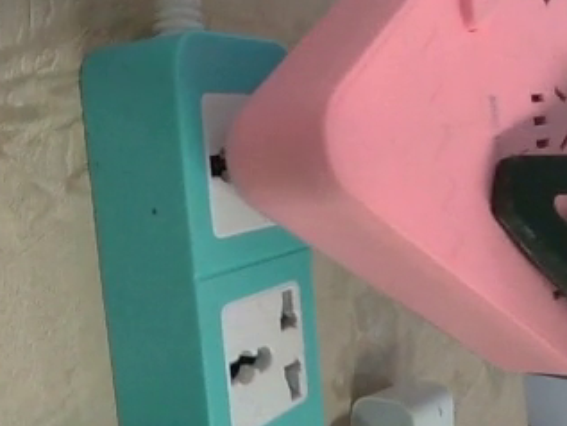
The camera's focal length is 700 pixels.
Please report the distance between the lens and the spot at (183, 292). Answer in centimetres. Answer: I'd estimate 16.1 centimetres.
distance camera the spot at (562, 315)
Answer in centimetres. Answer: Approximately 18.6 centimetres.
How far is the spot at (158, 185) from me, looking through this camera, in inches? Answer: The spot at (158, 185) sits about 6.4 inches away.
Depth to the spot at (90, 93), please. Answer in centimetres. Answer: Around 16.8 centimetres.
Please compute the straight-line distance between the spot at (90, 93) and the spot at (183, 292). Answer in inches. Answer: Roughly 2.1 inches.
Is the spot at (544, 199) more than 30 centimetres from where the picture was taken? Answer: nope
